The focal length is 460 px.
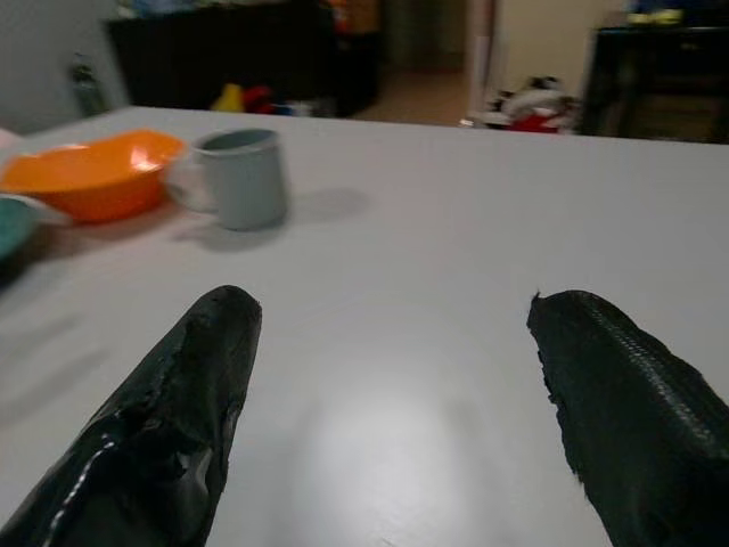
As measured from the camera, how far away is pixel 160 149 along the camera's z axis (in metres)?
0.547

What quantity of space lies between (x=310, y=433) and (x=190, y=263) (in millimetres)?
219

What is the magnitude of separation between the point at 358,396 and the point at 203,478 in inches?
7.59

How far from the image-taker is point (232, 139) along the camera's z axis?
1.472 feet

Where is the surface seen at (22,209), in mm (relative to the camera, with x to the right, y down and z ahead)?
(-327, -56, 438)

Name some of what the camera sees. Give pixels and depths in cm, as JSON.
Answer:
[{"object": "mug", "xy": [240, 178], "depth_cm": 40.8}]

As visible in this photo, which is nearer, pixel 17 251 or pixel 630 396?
pixel 630 396

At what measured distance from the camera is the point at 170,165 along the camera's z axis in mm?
477

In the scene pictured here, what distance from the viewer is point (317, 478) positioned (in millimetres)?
217

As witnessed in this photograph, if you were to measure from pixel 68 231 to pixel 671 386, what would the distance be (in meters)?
0.533

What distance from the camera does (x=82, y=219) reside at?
0.471m

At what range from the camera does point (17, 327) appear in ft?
1.124

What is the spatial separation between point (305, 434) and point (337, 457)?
0.074 feet

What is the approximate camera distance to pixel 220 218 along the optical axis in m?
0.435

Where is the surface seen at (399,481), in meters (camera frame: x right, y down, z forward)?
(0.016, 0.098, 0.211)

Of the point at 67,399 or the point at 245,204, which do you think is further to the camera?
the point at 245,204

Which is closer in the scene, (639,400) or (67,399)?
(639,400)

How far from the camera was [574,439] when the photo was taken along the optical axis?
85mm
